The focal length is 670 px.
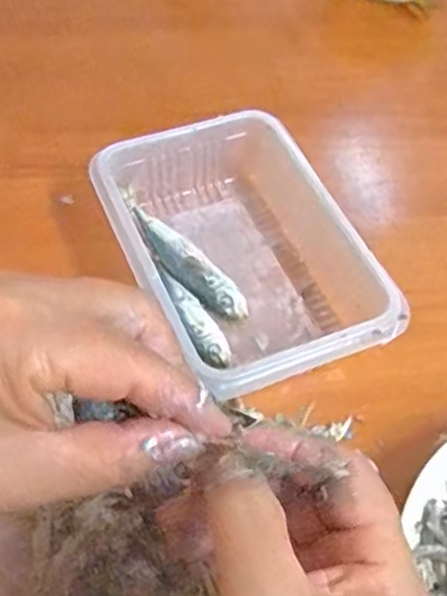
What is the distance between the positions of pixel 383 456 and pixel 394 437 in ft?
0.049

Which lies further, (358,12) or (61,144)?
(358,12)

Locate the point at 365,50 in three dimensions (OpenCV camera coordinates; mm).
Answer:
(120, -210, 575)

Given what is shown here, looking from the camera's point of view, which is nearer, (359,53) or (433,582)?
(433,582)

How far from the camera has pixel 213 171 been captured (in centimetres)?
45.4

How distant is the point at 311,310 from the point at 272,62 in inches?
9.56

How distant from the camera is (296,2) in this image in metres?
0.609

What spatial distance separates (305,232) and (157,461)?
9.75 inches

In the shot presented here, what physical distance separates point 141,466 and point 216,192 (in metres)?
0.279

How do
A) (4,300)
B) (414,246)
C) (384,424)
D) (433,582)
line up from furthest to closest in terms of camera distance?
1. (414,246)
2. (384,424)
3. (433,582)
4. (4,300)

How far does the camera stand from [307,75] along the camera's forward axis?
0.549 m

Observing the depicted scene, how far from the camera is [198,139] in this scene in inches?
17.05

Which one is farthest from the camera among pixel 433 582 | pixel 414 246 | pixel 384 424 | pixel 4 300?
pixel 414 246

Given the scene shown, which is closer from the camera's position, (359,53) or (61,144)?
(61,144)

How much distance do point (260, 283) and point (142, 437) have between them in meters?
0.220

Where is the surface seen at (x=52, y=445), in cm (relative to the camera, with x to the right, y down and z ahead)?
(-5.3, 4.5, 20.2)

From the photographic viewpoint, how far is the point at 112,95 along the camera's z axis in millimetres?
507

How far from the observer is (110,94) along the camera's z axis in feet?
1.671

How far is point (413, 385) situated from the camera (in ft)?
1.283

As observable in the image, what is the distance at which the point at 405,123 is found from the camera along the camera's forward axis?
527 mm

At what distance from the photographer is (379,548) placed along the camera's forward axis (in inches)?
8.10

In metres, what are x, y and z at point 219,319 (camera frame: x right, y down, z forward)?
(-0.003, 0.013, 0.397)

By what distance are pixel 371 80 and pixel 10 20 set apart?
30.5 cm
